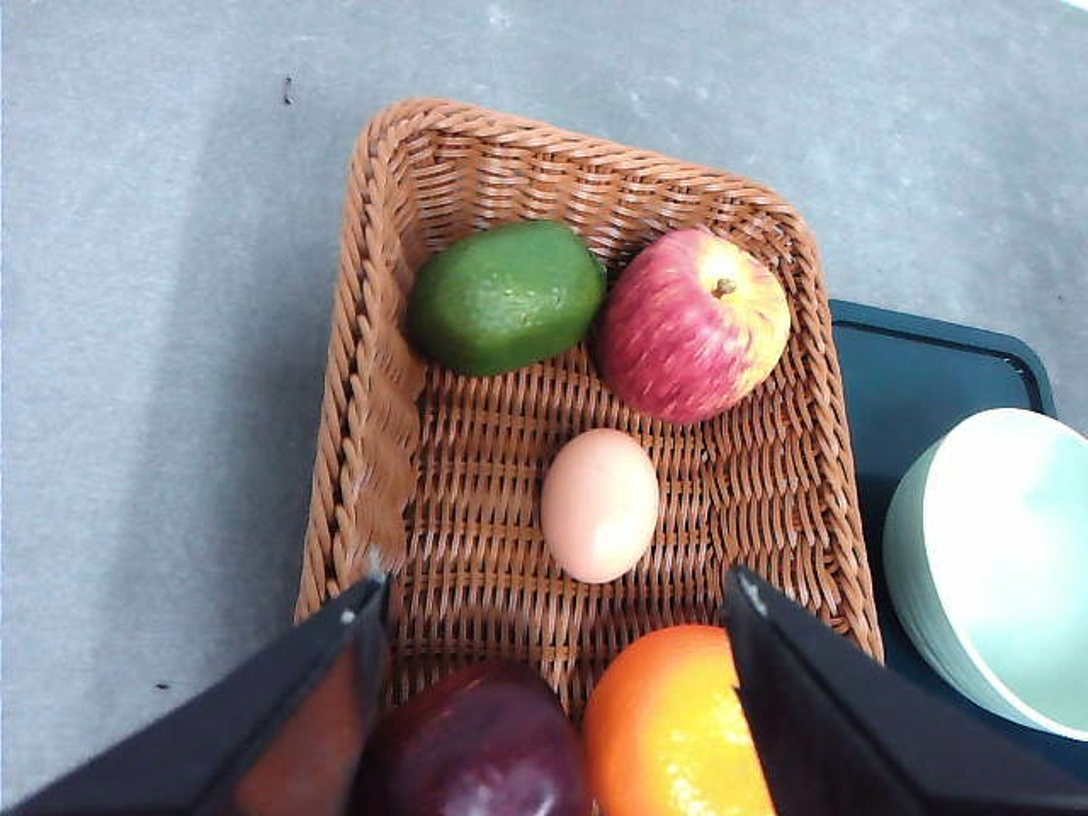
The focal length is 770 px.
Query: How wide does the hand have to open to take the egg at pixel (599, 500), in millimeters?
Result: 43 mm
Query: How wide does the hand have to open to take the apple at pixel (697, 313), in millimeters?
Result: 67 mm
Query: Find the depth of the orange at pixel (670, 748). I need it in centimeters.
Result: 23.5 cm
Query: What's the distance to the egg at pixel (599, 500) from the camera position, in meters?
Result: 0.278 m
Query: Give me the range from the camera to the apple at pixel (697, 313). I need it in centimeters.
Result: 28.1 cm
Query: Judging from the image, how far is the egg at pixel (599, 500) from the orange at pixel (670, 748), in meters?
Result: 0.084 m
